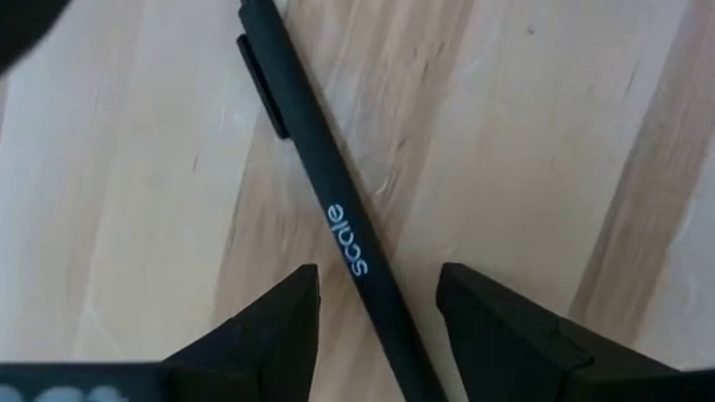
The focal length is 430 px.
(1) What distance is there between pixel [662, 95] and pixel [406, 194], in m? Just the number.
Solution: 0.054
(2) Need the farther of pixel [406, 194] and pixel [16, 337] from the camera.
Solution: pixel [16, 337]
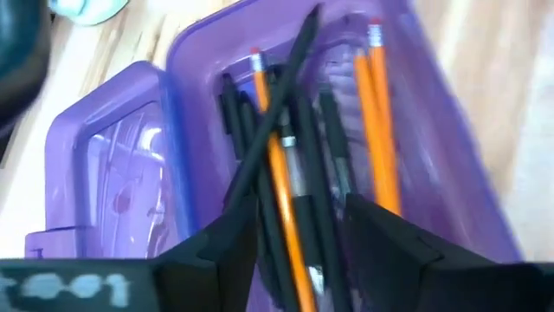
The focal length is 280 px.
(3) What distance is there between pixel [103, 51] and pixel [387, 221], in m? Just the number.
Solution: 0.283
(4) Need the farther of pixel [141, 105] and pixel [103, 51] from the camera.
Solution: pixel [103, 51]
